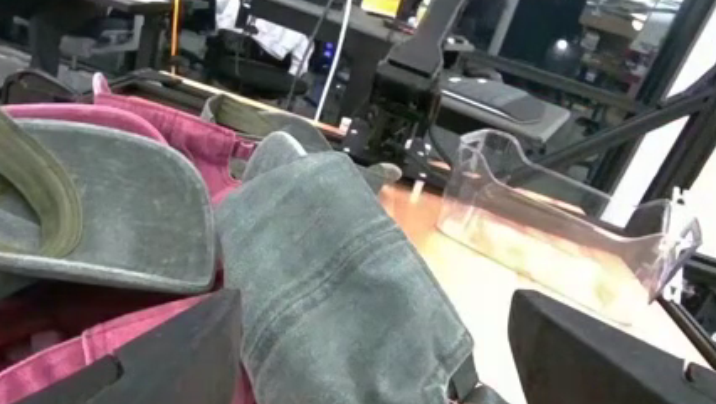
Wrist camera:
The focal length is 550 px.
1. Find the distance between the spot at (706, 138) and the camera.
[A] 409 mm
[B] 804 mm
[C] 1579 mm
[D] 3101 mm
B
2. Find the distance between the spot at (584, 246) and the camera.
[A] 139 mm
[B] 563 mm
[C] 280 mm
B
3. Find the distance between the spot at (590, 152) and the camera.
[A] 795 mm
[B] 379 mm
A
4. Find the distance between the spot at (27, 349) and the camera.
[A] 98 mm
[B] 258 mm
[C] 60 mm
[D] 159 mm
B
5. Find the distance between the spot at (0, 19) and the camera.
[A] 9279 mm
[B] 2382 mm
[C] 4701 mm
B
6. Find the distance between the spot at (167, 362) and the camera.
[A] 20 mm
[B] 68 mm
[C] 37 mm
B
